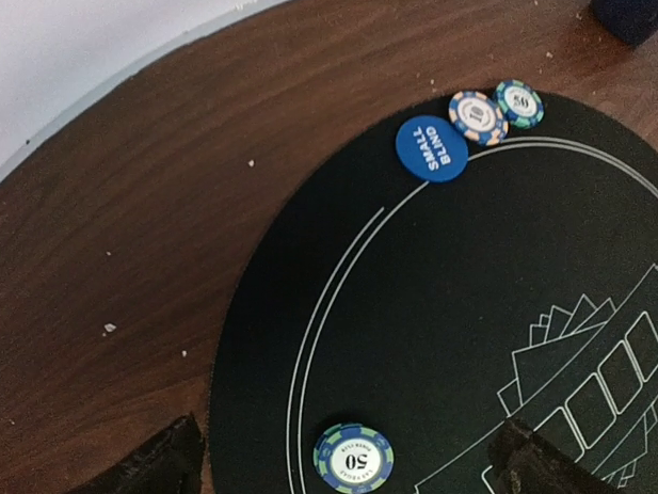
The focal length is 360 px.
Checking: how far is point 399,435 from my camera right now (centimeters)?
I'd say 17.8 cm.

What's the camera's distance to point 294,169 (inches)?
Looks like 8.6 in.

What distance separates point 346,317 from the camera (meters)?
That's 0.195 m.

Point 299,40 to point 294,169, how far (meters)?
The distance is about 0.117 m.

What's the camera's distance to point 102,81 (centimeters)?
24.4 cm or so.

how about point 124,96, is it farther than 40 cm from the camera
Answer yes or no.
no

